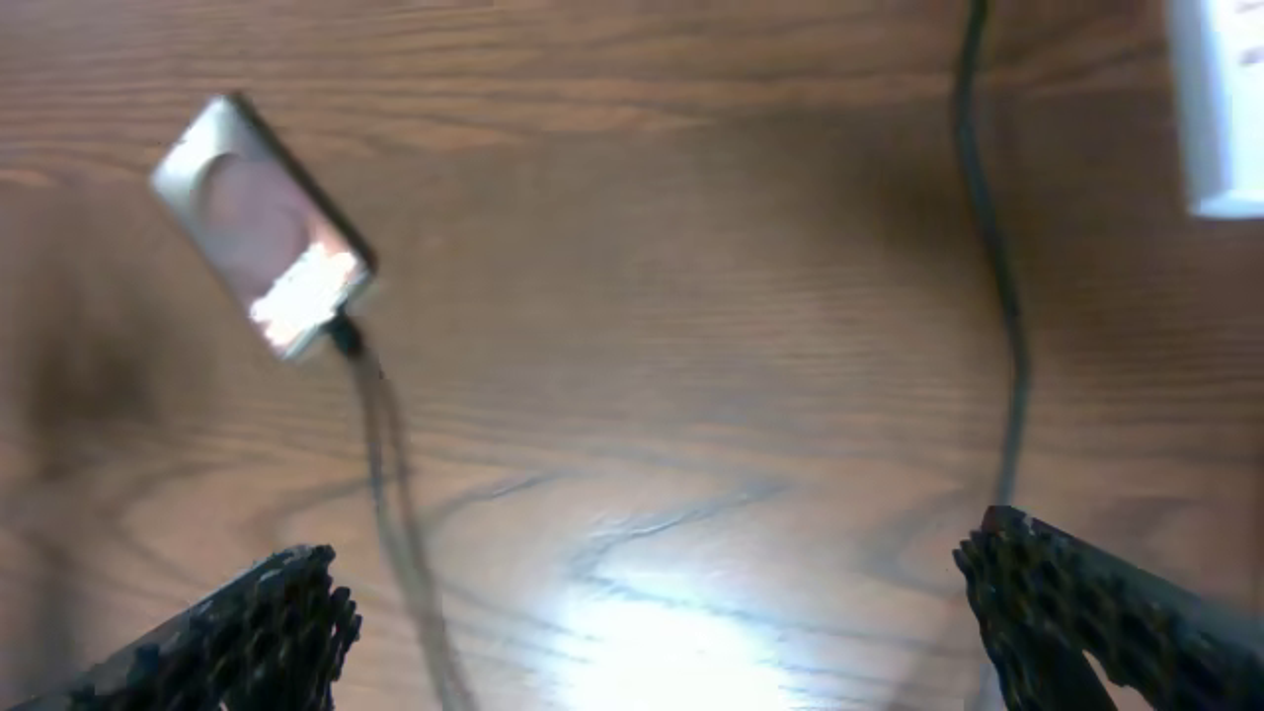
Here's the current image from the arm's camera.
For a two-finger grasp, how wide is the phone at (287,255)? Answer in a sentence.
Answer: To fit around the phone at (287,255), the fingers should spread 0.080 meters.
